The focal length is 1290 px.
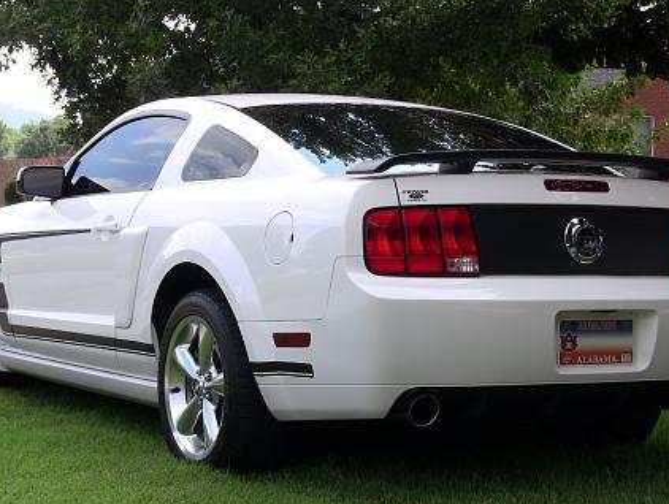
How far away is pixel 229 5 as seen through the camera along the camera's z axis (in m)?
10.5

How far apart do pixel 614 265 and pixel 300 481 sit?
1450 millimetres

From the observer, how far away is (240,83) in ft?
34.3

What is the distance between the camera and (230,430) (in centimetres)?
494

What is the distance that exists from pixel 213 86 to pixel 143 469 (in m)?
6.22

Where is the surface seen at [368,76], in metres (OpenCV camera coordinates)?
(0.28, -1.45, 10.67)

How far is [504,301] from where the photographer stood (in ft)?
14.6

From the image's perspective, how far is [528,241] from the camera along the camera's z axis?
4596mm

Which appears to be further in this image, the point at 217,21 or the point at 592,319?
the point at 217,21

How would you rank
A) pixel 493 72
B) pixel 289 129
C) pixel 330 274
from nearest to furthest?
pixel 330 274 → pixel 289 129 → pixel 493 72

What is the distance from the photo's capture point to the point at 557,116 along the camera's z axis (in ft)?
62.6

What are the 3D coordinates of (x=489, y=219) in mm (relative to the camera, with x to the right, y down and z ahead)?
(544, -115, 4552)

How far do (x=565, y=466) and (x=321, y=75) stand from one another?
529 cm

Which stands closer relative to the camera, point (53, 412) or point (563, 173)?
point (563, 173)

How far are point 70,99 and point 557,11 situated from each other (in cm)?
467

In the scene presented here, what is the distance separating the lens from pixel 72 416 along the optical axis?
21.3ft

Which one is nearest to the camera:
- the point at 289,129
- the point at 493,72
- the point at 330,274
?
the point at 330,274

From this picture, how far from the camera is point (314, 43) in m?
10.8

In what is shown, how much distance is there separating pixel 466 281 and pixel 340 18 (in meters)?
6.73

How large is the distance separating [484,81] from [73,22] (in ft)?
14.3

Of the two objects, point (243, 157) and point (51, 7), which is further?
point (51, 7)

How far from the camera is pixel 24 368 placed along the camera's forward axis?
22.5 feet

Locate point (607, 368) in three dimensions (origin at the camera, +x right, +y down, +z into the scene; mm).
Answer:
(986, 420, 4667)
